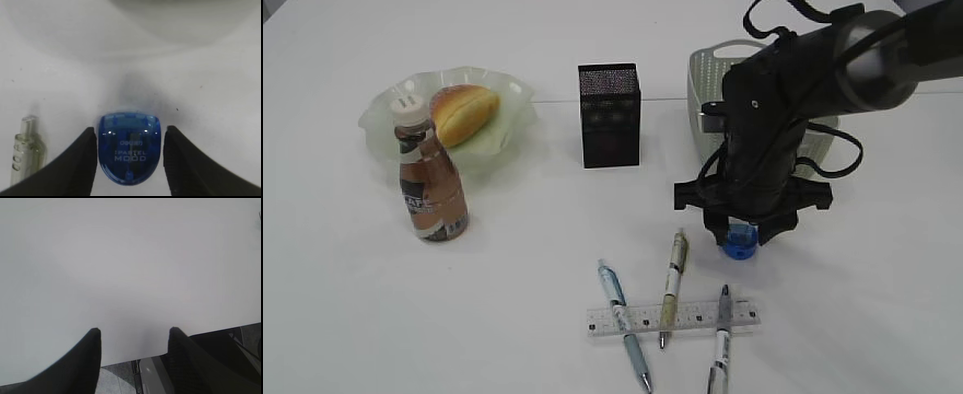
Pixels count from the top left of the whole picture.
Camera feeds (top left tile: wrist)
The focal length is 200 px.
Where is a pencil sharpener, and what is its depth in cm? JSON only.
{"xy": [128, 146], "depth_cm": 11.4}
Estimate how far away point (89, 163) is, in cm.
9.8
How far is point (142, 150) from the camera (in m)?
0.115
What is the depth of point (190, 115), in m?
0.133
